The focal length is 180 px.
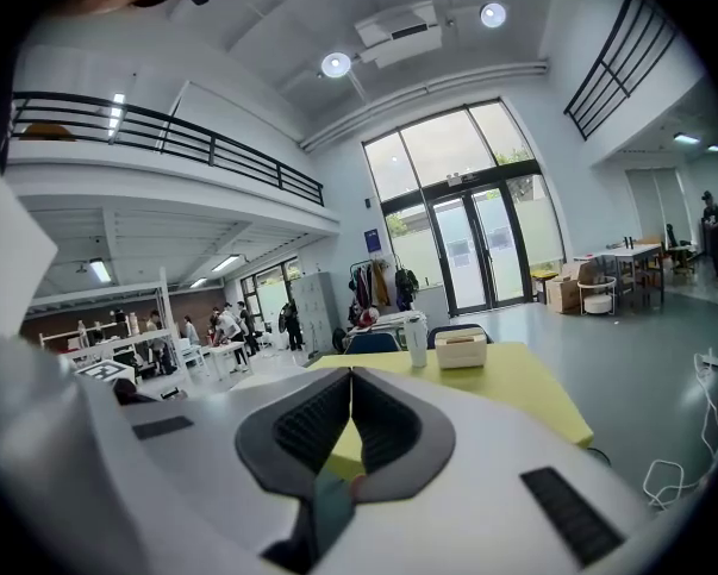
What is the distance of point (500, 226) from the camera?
2920 millimetres

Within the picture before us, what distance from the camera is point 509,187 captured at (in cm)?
269.5

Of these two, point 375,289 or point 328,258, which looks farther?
point 328,258

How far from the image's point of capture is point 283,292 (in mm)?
5206

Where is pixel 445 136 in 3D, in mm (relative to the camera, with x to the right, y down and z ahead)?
(1957, -3347, 3035)

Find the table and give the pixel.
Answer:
(512, 380)

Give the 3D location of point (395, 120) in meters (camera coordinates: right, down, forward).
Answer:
(0.876, -3.846, 3.186)

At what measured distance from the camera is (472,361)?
2.087 ft

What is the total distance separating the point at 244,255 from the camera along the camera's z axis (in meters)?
3.642

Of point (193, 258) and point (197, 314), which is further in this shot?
point (197, 314)

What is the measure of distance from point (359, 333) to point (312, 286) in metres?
1.783

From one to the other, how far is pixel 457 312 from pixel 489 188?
2.629 m

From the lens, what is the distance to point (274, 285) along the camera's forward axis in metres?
5.329

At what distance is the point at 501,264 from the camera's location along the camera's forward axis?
3.001 m

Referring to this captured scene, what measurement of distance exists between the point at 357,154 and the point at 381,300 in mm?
3448

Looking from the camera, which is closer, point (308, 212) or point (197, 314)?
point (308, 212)

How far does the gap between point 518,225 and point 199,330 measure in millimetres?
9112

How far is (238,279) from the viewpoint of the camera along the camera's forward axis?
5.593m
